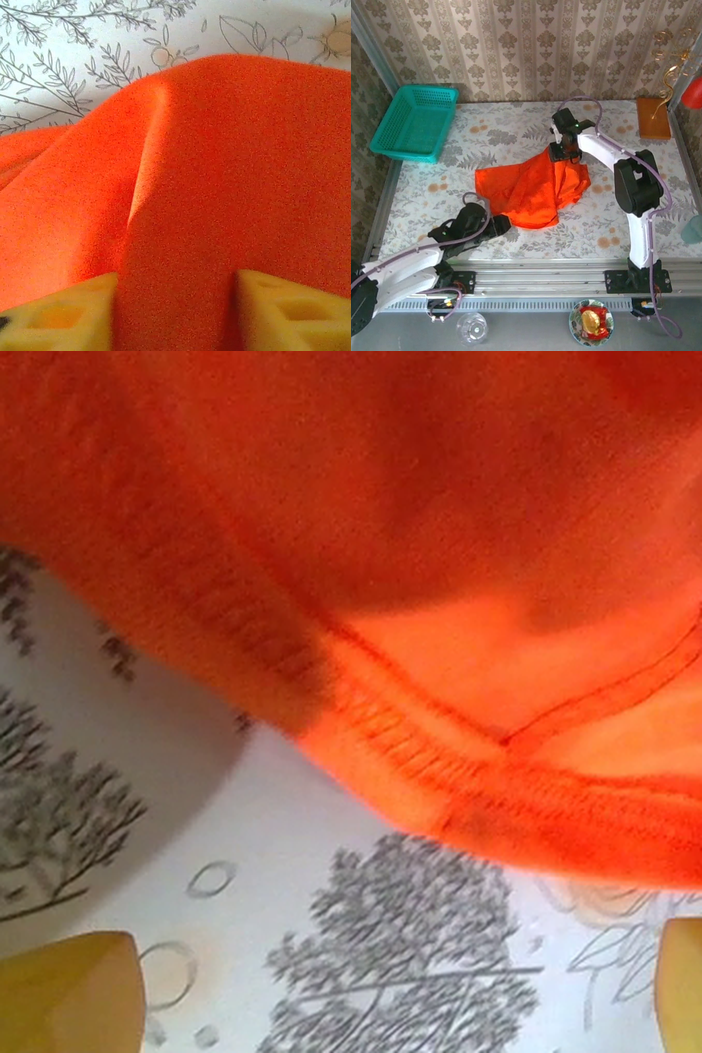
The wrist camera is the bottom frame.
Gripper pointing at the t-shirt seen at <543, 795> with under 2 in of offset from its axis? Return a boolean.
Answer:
true
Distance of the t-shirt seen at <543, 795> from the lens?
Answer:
5.3 in
